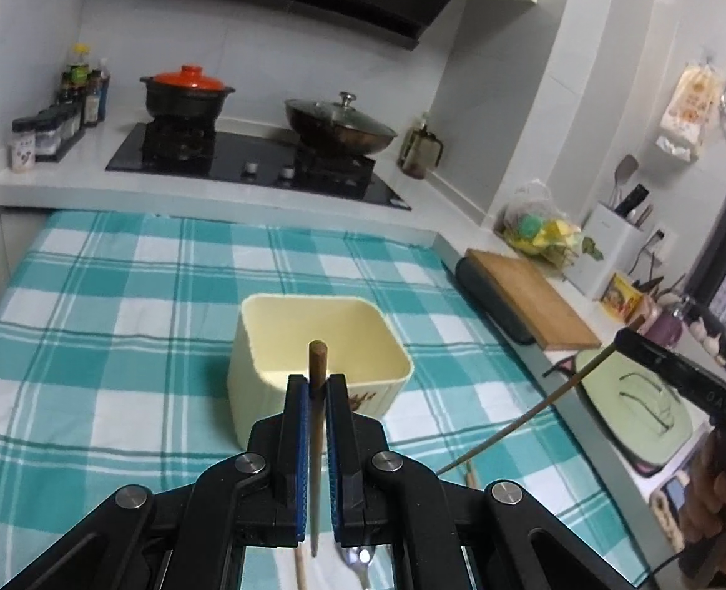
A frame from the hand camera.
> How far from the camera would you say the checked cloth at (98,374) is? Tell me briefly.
About 36 cm from the camera.
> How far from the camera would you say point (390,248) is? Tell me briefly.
About 88 cm from the camera.
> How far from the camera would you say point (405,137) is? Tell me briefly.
About 137 cm from the camera.
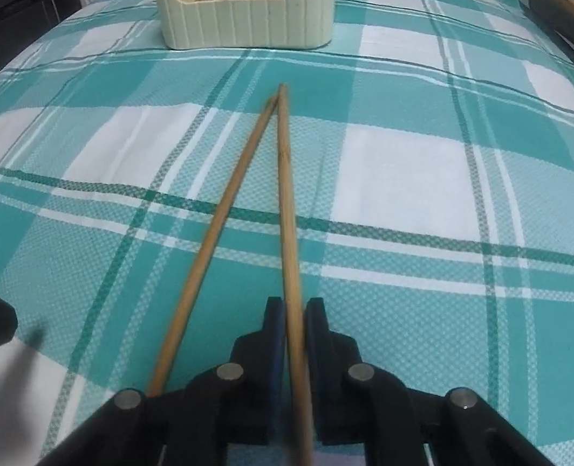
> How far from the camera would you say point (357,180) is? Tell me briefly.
About 17 cm from the camera.
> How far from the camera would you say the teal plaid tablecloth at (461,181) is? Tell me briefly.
About 17 cm from the camera.
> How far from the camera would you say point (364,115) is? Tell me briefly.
About 20 cm from the camera.
